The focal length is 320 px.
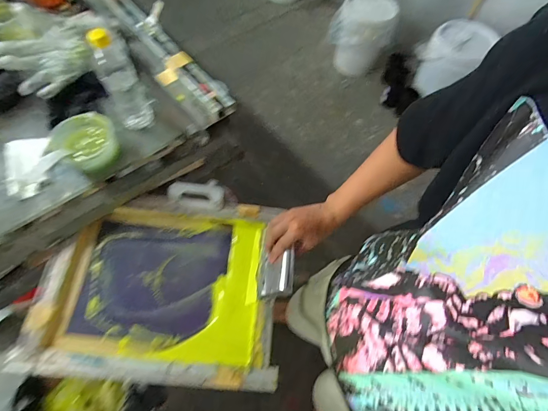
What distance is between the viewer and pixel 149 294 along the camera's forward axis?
0.690m

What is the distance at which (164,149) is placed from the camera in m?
0.710

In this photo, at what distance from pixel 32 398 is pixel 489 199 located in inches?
47.51

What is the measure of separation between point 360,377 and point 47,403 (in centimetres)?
97.4

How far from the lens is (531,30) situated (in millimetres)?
244

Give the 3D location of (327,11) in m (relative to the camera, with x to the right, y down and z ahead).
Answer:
(0.359, -1.311, 2.107)

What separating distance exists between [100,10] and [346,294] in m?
1.104

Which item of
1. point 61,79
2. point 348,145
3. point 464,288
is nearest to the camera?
point 464,288

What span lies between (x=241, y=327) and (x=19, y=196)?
517 mm

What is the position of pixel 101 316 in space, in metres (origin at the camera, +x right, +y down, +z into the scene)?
(-0.354, 0.226, 0.654)

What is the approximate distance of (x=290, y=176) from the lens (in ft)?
6.051

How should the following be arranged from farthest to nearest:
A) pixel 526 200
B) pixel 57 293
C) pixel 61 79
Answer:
pixel 61 79 > pixel 57 293 > pixel 526 200

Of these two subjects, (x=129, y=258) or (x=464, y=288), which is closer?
(x=464, y=288)

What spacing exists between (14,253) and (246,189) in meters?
1.323

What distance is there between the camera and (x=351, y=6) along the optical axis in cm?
169.8

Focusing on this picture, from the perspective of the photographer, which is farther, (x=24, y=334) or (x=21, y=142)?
(x=21, y=142)

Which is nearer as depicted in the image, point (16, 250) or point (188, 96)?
point (16, 250)

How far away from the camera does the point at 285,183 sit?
73.67 inches

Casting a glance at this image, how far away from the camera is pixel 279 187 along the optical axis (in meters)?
1.890

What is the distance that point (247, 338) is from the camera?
0.660 meters

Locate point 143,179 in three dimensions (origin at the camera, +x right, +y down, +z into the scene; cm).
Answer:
(-29.5, -5.9, 71.4)

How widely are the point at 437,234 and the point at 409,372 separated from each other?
0.131 m

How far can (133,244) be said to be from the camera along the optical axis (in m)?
0.730
